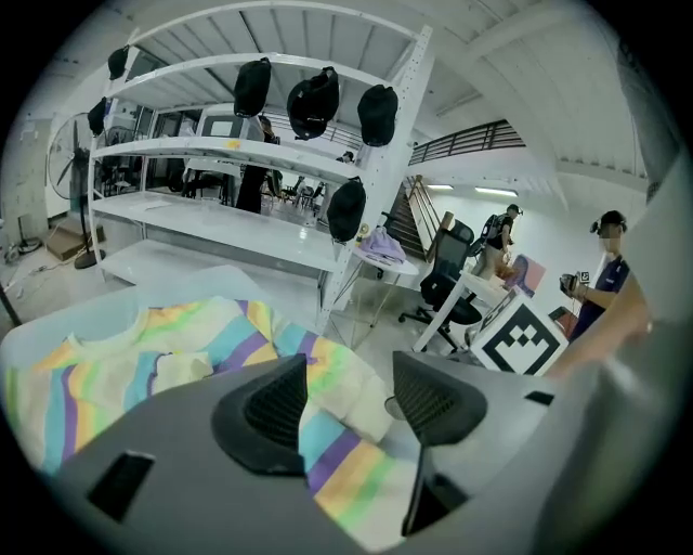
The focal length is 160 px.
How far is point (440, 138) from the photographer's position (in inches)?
137.02

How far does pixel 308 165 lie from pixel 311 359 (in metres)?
0.660

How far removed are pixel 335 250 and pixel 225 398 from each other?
89.9 cm

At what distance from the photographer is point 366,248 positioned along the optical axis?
3.018 ft

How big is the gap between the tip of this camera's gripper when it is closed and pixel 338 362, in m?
0.143

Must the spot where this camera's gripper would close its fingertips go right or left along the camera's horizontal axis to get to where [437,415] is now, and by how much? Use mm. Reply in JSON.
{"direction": "right", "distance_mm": 30}

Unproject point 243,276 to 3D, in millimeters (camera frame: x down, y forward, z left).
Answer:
(1, 356, 249)

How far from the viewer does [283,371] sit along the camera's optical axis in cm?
6.7

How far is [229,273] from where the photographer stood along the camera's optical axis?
34.4 cm

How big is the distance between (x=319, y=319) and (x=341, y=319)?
45.2cm

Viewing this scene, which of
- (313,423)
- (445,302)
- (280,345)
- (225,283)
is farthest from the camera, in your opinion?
(445,302)

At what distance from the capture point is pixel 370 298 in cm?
162.3

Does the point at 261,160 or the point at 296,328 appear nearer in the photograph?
the point at 296,328

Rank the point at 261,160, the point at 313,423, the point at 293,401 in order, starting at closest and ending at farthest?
the point at 293,401, the point at 313,423, the point at 261,160

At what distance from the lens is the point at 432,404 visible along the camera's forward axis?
0.180 ft

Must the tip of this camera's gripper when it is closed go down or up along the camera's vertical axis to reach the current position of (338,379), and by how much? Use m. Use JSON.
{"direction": "down", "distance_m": 0.097}

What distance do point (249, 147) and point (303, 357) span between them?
0.761m

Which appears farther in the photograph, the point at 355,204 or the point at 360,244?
the point at 360,244

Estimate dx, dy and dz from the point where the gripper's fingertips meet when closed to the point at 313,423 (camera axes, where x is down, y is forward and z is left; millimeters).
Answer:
(115, 38, 46)

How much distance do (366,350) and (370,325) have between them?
0.908ft

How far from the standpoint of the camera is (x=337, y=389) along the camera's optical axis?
201 millimetres

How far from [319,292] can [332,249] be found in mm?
482

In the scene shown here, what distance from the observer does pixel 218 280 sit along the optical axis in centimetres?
31.1

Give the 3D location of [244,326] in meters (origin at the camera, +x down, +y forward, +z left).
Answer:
(0.072, 0.205, 0.146)

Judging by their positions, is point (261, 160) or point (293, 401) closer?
point (293, 401)

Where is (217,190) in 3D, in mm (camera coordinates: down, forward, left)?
(-1494, 2181, 2232)

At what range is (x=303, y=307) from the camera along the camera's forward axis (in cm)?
107.5
